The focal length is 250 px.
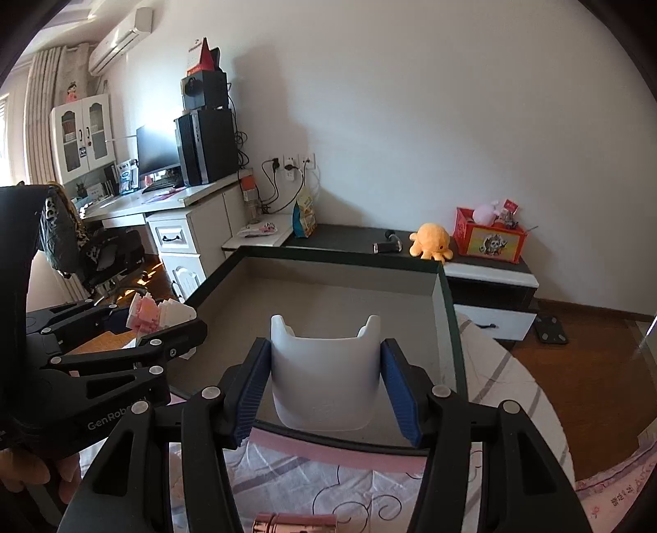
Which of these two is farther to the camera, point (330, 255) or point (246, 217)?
point (246, 217)

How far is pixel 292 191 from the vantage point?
1.276 m

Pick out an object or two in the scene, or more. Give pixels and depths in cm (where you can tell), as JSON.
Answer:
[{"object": "rose-gold cylinder", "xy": [296, 523]}, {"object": "striped cloth", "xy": [509, 394], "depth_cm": 18.4}, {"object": "brick model", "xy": [152, 314], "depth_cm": 14.5}]

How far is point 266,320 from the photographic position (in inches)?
11.78

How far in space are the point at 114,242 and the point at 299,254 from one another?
1.710 metres

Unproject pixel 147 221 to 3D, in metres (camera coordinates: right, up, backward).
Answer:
(-0.831, 0.282, -0.959)

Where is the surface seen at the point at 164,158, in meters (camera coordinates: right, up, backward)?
(-0.967, 0.748, -1.183)

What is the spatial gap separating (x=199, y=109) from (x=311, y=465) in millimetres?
1293

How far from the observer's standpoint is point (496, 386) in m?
0.197

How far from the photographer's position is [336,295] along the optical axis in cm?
33.3

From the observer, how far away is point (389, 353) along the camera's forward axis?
9.5 cm

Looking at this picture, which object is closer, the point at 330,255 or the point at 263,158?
the point at 330,255

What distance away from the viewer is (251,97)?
1.039m

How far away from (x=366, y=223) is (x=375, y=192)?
0.577 ft

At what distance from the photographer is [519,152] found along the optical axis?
0.838m

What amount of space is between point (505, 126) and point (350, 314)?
1237 mm

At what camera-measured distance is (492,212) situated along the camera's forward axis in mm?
931
